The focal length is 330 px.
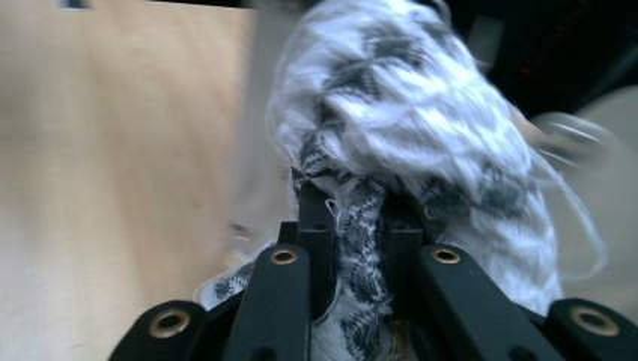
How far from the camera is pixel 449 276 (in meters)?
0.063

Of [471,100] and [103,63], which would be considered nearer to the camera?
[471,100]

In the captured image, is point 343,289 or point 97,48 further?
point 97,48

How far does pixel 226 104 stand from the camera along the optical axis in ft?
0.966

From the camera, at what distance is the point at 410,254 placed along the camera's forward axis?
7.5 centimetres

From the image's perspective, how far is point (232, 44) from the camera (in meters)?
0.373

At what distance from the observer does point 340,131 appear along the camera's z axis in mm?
79

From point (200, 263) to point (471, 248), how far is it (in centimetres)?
15.3

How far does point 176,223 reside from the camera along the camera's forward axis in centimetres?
20.1

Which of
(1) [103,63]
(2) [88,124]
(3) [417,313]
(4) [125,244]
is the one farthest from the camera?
(1) [103,63]

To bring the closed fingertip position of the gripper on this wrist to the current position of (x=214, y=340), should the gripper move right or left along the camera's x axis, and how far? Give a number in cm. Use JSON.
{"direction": "left", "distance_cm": 2.8}

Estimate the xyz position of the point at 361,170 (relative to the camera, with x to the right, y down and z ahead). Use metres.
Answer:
(0.011, -0.002, 0.080)

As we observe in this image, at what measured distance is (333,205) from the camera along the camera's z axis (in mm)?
85

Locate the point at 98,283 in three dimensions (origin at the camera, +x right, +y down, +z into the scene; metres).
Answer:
(-0.112, 0.053, 0.165)

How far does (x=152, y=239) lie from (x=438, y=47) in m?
0.180

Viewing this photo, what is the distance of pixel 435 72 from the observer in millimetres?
76

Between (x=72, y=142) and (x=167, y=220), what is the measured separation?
9.0 cm

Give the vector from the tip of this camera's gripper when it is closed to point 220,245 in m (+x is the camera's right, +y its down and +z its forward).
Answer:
(-0.068, 0.033, 0.086)

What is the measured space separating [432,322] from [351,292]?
0.066 ft

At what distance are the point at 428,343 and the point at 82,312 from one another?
0.539ft

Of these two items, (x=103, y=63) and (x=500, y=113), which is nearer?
(x=500, y=113)

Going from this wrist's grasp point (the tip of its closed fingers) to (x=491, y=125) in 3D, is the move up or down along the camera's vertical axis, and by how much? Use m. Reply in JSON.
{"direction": "up", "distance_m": 0.019}

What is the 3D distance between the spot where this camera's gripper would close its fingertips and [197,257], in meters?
0.116

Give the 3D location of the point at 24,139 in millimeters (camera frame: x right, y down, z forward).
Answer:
(-189, -27, 209)

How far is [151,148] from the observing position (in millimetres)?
235

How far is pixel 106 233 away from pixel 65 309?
0.043m

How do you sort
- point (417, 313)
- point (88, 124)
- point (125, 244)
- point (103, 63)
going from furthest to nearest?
point (103, 63) → point (88, 124) → point (125, 244) → point (417, 313)
